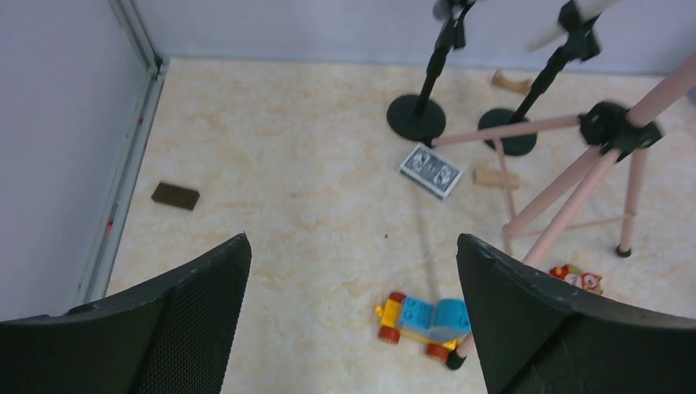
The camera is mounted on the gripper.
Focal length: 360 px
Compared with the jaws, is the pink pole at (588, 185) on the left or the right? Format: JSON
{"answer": "right"}
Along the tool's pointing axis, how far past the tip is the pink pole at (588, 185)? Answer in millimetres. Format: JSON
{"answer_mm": 140}
